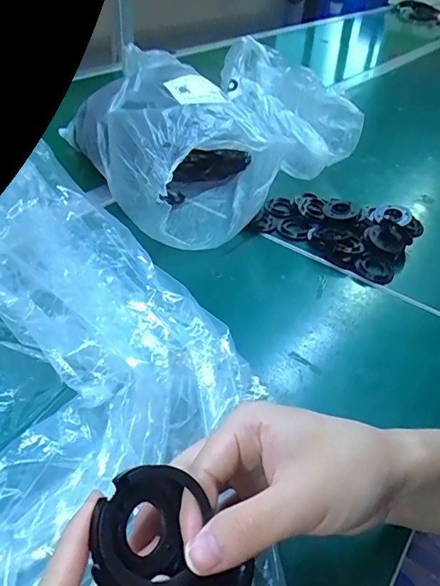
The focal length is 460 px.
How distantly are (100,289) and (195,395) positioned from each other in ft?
0.364

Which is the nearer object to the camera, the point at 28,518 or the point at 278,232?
the point at 28,518

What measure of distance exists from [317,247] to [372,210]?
0.384ft

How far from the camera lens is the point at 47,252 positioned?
1.319ft

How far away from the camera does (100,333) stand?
327 mm

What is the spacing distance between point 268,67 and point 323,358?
49.7cm

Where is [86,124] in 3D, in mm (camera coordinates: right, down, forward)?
(-177, -223, 605)

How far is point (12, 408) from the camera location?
330mm

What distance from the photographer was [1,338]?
382 mm

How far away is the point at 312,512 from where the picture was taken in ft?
0.664

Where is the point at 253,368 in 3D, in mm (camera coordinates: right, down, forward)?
(28, 63, 385)

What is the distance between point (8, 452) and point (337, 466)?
215 mm

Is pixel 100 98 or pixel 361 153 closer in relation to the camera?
pixel 100 98

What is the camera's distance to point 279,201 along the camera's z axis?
23.40 inches

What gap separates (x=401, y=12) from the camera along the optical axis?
1.513 m

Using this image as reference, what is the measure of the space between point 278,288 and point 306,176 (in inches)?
9.04

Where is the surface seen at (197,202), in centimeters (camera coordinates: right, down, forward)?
(-2.8, -11.5, 58.1)

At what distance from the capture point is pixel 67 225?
0.415 meters

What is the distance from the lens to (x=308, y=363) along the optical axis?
1.305 ft

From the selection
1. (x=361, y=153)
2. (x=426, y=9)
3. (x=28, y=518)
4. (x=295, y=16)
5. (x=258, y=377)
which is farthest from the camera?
(x=295, y=16)

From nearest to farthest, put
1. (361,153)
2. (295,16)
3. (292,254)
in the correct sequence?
(292,254)
(361,153)
(295,16)

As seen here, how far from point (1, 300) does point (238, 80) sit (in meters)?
0.500

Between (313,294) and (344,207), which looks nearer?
(313,294)
